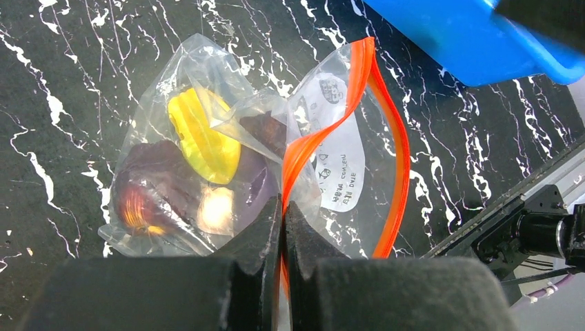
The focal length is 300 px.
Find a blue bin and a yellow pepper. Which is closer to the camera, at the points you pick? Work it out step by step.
Blue bin: pixel (486, 49), depth ≈ 35.2 cm
Yellow pepper: pixel (210, 149), depth ≈ 27.9 cm
Depths: 27.9 < 35.2
Closer to the camera: yellow pepper
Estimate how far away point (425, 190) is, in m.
0.405
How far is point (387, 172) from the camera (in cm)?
38.9
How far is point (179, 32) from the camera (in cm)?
32.1
